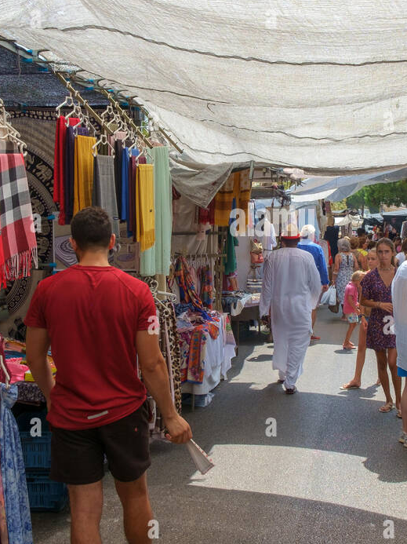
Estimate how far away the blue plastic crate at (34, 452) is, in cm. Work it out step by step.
Endpoints: (27, 434), (27, 471)
Real span ≈ 27.8 cm
Span in pixels = 471 − 434 = 37 px
Focal length ≈ 640 px
Distance from the camera = focal length × real span ÷ span in pixels = 640 × 27.8 ÷ 37 = 480.9 cm
